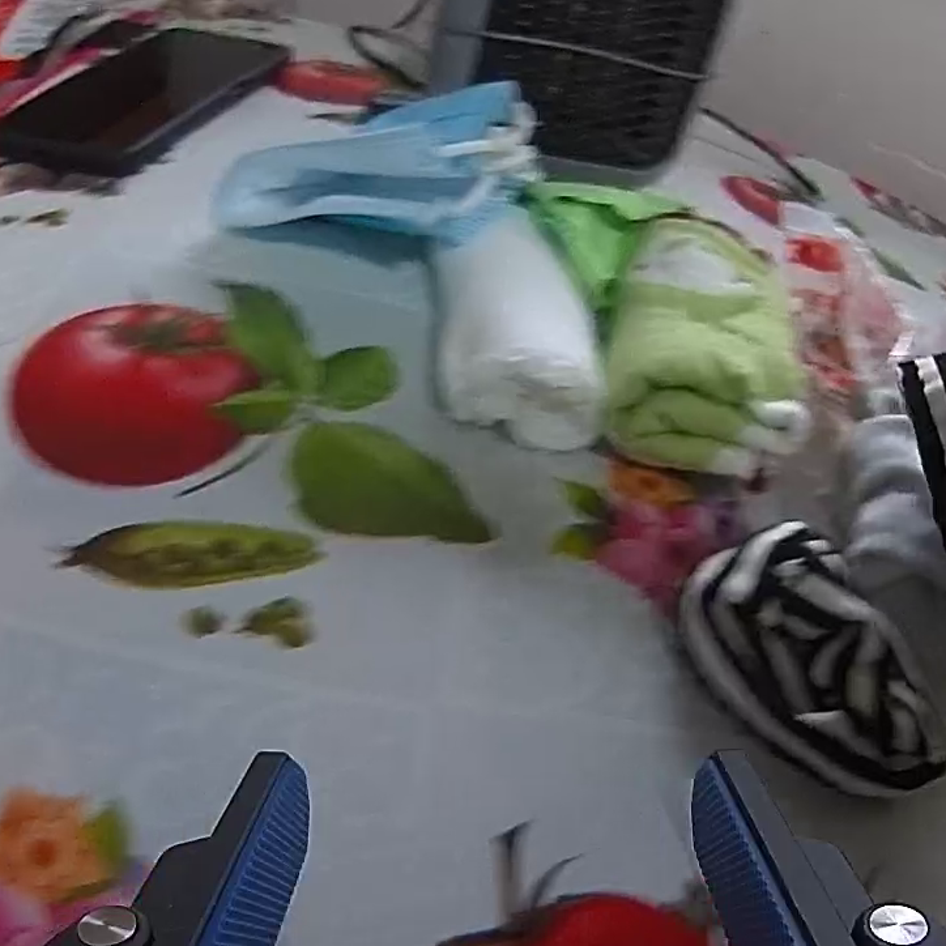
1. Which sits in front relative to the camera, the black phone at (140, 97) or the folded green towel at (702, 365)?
the folded green towel
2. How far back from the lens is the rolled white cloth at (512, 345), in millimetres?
190 mm
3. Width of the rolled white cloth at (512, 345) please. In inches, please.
1.7 in
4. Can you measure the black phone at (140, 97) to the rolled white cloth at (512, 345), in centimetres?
21.8 cm
